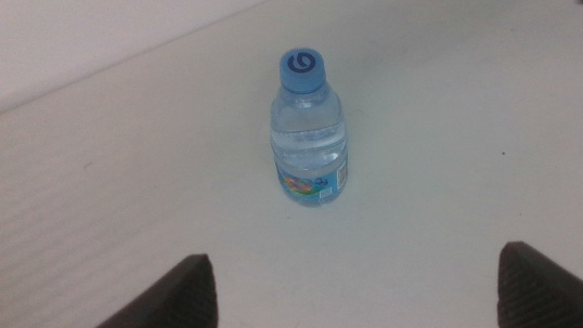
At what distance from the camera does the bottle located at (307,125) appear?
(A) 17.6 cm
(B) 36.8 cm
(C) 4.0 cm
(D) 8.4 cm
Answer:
(B) 36.8 cm
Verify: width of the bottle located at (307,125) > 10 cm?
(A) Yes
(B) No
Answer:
(B) No
